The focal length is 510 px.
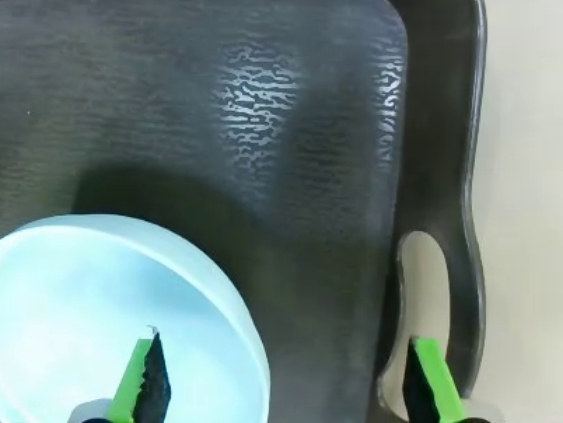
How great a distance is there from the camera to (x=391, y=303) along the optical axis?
0.636 ft

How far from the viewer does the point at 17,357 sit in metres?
0.167

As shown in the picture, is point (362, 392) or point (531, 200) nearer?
point (531, 200)

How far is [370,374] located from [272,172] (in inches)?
3.84

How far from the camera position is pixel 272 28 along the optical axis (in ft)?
0.538

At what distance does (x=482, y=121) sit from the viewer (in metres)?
0.172

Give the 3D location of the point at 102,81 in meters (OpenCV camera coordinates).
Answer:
(-0.065, -0.048, 0.175)

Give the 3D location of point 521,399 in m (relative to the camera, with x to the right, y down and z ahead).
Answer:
(0.115, 0.090, 0.214)

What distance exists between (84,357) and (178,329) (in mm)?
35

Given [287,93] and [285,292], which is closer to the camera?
[287,93]

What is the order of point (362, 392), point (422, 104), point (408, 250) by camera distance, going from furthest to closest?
point (362, 392) → point (408, 250) → point (422, 104)

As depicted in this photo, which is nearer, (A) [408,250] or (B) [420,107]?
(B) [420,107]

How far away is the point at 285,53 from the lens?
6.57 inches

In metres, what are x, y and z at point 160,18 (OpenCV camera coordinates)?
(-0.042, -0.067, 0.166)

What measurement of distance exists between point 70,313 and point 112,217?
39 mm

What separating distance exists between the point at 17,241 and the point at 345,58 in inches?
4.78

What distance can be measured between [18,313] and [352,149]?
0.134 m

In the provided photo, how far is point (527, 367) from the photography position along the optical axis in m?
0.207

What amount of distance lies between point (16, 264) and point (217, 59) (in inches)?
3.89

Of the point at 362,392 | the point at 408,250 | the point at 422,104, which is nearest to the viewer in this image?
the point at 422,104

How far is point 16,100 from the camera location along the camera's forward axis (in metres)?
0.180

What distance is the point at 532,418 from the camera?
218 mm

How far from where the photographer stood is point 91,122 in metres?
0.181
